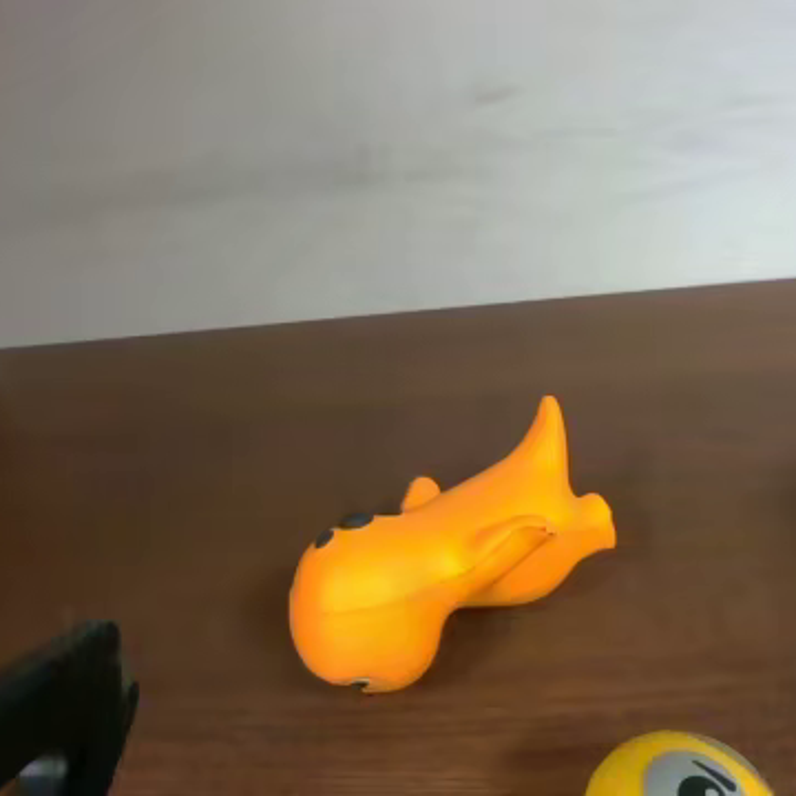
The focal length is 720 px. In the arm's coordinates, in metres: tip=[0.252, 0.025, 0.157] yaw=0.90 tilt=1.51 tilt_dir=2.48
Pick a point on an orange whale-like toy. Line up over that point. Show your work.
Orange whale-like toy: pixel (483, 542)
Spot straight below the gripper: below the picture
Error right in the picture ≈ -0.011 m
Error up in the picture ≈ 0.151 m
Picture right, in the arm's axes = (cos(yaw), sin(yaw)) = (cos(0.90), sin(0.90)) = (0.622, 0.783)
Picture up, in the arm's axes = (-sin(yaw), cos(yaw)) = (-0.783, 0.622)
Move = error right × picture right + error up × picture up = -0.011 × (0.622, 0.783) + 0.151 × (-0.783, 0.622) = (-0.125, 0.085) m
Goal = tip + move = (0.252, 0.025) + (-0.125, 0.085) = (0.127, 0.110) m
Length of the move = √((-0.125)² + 0.085²) = 0.151 m
Lined up to begin with (within 0.02 m)? 0.151 ≥ 0.02, so no
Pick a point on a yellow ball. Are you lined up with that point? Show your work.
Yellow ball: pixel (668, 763)
Spot straight below the gripper: below the picture
Error right in the picture ≈ 0.040 m
Error up in the picture ≈ 0.053 m
Picture right, in the arm's axes = (cos(yaw), sin(yaw)) = (cos(0.90), sin(0.90)) = (0.622, 0.783)
Picture up, in the arm's axes = (-sin(yaw), cos(yaw)) = (-0.783, 0.622)
Move = error right × picture right + error up × picture up = 0.040 × (0.622, 0.783) + 0.053 × (-0.783, 0.622) = (-0.017, 0.064) m
Goal = tip + move = (0.252, 0.025) + (-0.017, 0.064) = (0.235, 0.089) m
Length of the move = √((-0.017)² + 0.064²) = 0.066 m
Lined up (within 0.02 m)? 0.066 ≥ 0.02, so no
